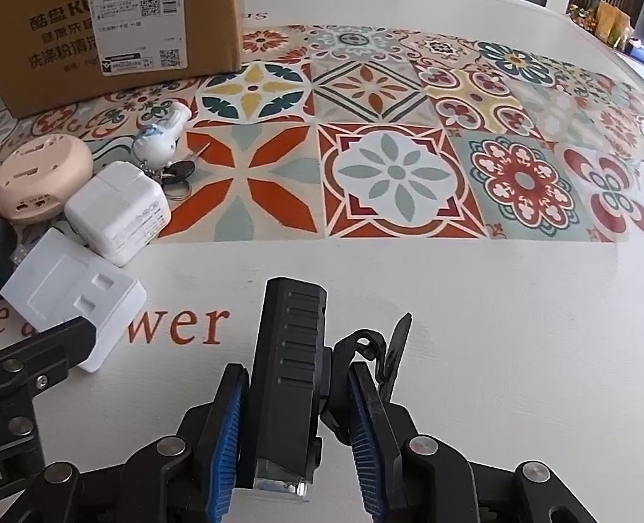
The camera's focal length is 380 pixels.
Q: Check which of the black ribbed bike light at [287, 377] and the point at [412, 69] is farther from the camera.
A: point at [412, 69]
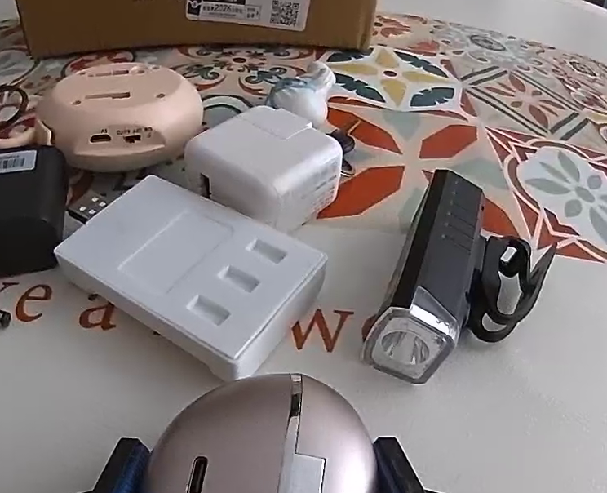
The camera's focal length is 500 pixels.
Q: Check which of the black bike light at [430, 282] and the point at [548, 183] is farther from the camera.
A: point at [548, 183]
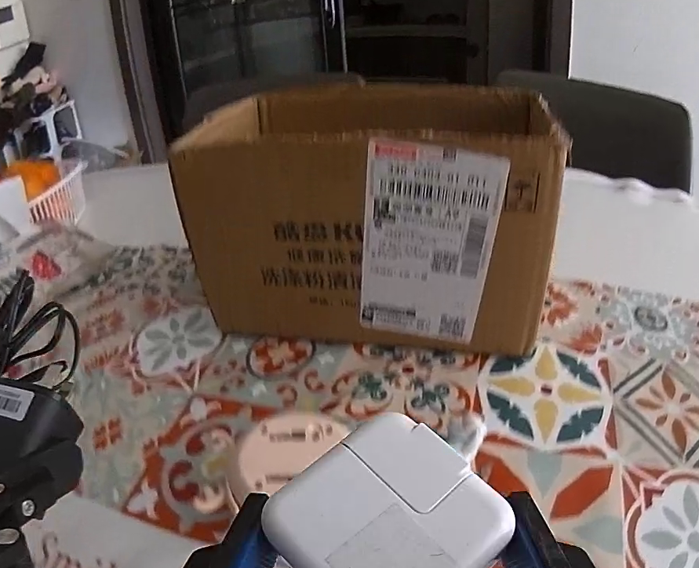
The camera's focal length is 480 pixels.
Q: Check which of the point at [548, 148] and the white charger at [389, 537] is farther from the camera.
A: point at [548, 148]
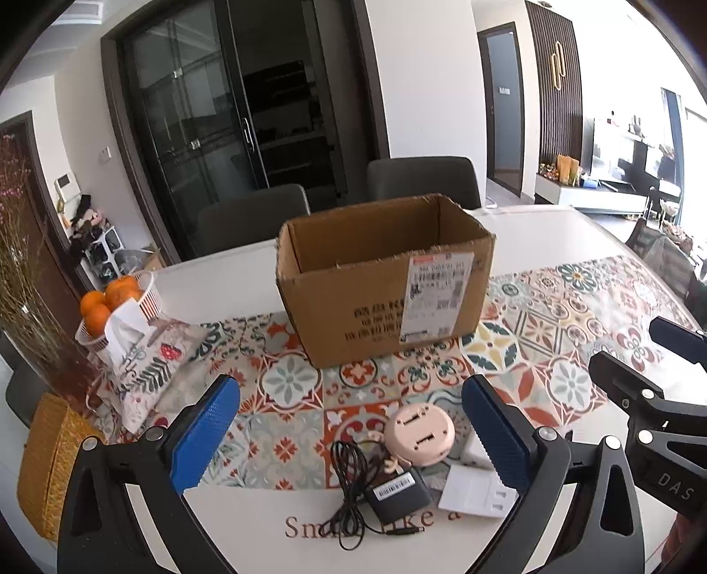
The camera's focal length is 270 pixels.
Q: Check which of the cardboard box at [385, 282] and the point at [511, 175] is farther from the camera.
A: point at [511, 175]
